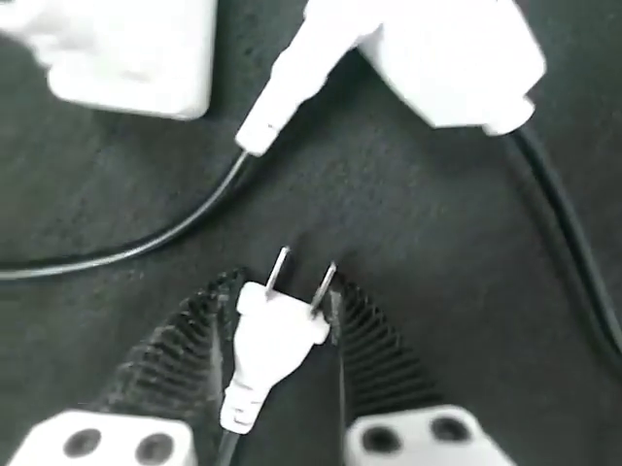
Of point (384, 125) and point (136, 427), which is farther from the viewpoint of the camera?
point (384, 125)

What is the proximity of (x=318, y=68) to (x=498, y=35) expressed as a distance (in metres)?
0.035

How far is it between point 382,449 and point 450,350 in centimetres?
5.7

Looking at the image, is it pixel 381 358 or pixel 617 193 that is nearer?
pixel 381 358

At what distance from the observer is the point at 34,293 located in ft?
0.377

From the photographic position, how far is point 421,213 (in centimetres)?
11.9

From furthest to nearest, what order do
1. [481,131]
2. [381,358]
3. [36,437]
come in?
[481,131], [381,358], [36,437]

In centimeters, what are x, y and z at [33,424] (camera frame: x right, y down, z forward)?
(-7.4, 5.4, 12.0)

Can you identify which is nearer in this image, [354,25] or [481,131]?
[354,25]

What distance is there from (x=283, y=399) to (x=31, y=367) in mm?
68

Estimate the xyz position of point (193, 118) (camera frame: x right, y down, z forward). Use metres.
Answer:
(-0.028, -0.027, 0.110)

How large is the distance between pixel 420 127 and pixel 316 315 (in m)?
0.056

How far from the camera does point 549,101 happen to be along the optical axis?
0.114m

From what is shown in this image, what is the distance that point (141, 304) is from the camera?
0.118 metres

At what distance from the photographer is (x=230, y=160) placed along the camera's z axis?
0.374 ft

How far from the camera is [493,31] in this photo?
0.085 metres

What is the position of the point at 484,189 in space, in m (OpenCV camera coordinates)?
(0.047, -0.010, 0.117)

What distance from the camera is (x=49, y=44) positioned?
8.4 centimetres

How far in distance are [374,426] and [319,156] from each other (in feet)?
0.216

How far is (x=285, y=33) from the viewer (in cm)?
10.9

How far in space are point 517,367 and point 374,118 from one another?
0.267 ft

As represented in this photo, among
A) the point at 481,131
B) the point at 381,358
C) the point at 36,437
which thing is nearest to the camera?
the point at 36,437

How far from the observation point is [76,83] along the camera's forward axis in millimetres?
94
